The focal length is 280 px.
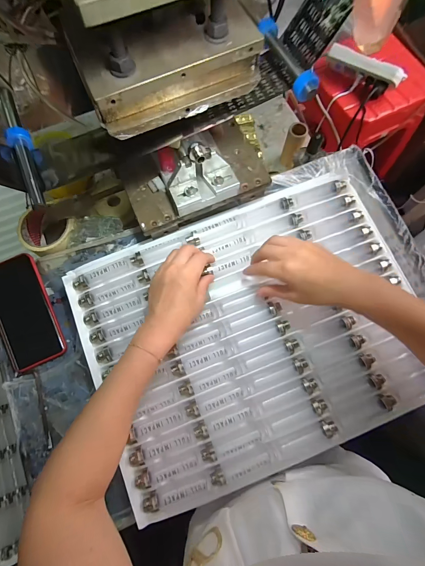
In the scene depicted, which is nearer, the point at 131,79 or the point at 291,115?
the point at 131,79

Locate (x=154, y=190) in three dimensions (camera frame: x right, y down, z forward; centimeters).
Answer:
(-8.4, -13.1, 40.0)

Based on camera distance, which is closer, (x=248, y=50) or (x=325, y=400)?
(x=248, y=50)

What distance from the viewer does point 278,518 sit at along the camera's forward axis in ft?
0.79

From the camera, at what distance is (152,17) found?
27.4 cm

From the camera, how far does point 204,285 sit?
0.36m

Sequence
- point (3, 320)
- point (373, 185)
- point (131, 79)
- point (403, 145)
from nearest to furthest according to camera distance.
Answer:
point (131, 79) < point (3, 320) < point (373, 185) < point (403, 145)

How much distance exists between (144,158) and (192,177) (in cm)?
8.5

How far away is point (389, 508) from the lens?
0.23m

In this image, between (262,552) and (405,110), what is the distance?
3.368ft

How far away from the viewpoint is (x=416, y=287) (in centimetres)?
42.3

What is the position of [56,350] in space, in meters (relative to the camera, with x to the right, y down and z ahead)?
(-0.224, 0.097, 0.385)

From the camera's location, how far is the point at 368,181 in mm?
464

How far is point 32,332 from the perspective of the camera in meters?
0.39

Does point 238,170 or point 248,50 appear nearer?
point 248,50

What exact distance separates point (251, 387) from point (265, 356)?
45 millimetres

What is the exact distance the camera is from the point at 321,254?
0.31m

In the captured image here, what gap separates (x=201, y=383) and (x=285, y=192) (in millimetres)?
316

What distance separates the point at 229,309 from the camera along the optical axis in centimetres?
37.8

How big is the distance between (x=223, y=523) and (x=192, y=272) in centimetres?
25.6

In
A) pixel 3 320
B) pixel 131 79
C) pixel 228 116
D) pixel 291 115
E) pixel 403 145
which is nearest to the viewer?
pixel 131 79

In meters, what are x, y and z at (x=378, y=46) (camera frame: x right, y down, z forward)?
(0.444, -0.632, 0.787)

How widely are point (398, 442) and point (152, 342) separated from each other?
65.4 cm
